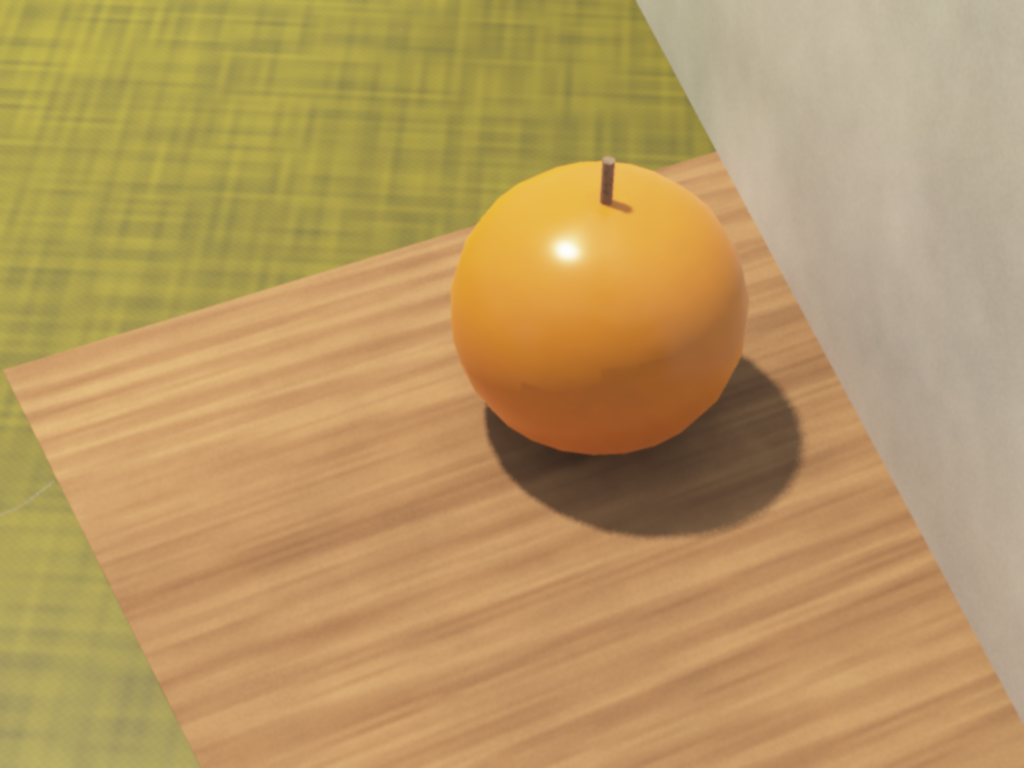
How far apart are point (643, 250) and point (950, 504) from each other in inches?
3.03

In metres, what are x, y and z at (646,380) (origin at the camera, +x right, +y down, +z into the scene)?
(0.026, -0.001, 0.428)

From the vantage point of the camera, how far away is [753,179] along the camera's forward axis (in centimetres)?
51.4

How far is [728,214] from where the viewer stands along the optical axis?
0.520 meters

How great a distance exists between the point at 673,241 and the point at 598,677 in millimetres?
85

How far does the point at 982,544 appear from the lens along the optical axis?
0.419 meters

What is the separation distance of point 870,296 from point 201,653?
152 mm

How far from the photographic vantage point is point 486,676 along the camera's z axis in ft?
1.375

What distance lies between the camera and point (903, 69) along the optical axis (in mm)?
418

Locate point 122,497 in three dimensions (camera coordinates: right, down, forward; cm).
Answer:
(-7.9, 2.3, 45.0)

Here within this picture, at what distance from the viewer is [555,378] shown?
0.428 meters

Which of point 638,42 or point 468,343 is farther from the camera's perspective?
point 638,42

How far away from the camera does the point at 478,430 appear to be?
1.531 ft

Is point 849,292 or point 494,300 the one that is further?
point 849,292

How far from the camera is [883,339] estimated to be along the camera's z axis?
451 mm

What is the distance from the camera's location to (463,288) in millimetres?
441

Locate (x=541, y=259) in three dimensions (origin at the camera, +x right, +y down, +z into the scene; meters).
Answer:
(0.006, -0.024, 0.428)

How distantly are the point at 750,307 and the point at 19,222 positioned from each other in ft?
0.552

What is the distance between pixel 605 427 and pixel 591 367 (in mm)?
15

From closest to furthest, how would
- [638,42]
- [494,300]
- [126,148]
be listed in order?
1. [494,300]
2. [126,148]
3. [638,42]

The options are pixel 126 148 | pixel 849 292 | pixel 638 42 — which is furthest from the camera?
pixel 638 42

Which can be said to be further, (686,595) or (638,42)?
(638,42)

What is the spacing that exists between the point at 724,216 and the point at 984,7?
0.475ft
